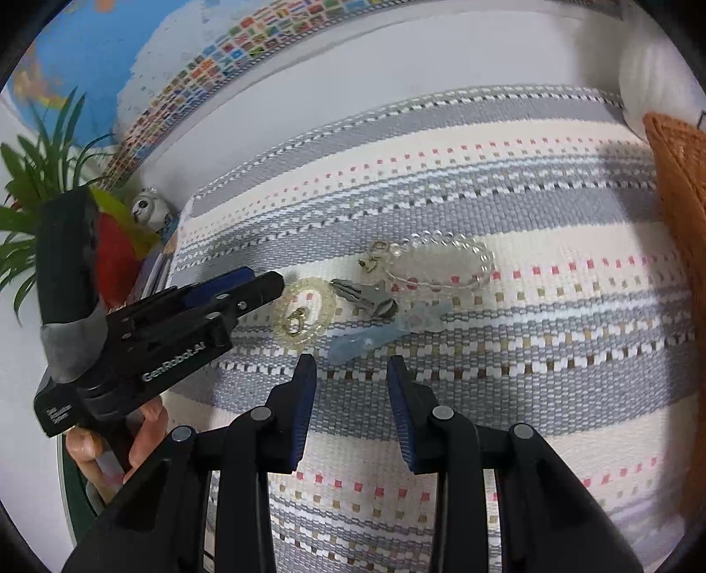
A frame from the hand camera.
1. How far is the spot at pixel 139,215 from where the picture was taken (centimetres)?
36.6 cm
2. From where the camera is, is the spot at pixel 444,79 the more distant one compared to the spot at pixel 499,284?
yes
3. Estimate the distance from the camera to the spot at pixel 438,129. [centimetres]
20.8 cm
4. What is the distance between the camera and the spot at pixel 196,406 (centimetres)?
20.6 cm
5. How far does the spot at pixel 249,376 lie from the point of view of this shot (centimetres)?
19.2 cm
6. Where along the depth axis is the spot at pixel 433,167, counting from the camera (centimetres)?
19.8 cm
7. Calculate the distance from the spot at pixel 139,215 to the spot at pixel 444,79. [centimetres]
51.6 cm
